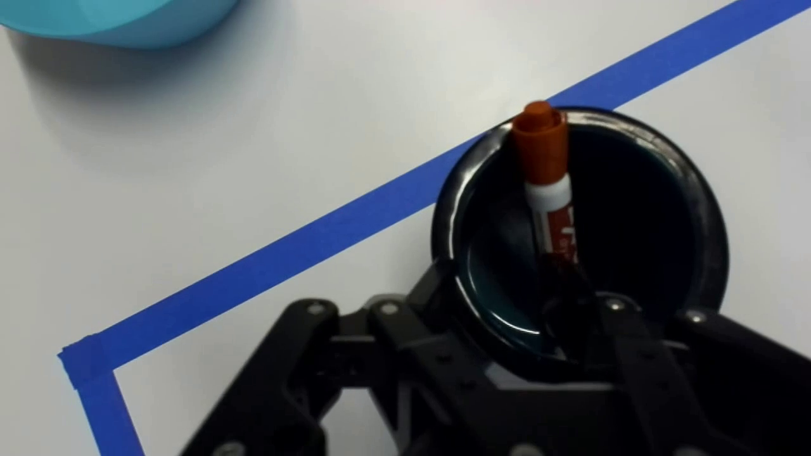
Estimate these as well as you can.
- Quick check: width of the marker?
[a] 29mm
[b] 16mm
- [b]
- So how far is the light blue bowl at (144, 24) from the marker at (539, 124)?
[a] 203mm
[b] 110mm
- [a]
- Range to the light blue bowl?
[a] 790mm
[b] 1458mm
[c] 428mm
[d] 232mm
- [d]
